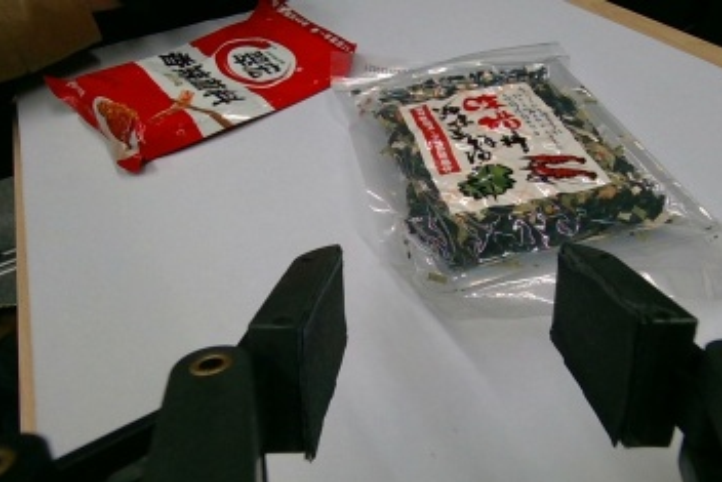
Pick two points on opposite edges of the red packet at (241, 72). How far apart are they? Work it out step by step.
Real size ≈ 21.5 cm
Opposite edges: (89, 127), (338, 37)
Size in pixels = √((338 − 89)² + (127 − 37)²) = 265 px
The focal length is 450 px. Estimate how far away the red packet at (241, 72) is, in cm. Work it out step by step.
Distance = focal length × real size ÷ size in pixels = 450 × 21.5 ÷ 265 = 36.5 cm
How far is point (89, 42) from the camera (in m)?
0.40
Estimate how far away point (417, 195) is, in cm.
25.1
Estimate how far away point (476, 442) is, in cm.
18.2
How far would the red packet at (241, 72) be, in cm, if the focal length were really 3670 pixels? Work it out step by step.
Distance = focal length × real size ÷ size in pixels = 3670 × 21.5 ÷ 265 = 297.8 cm
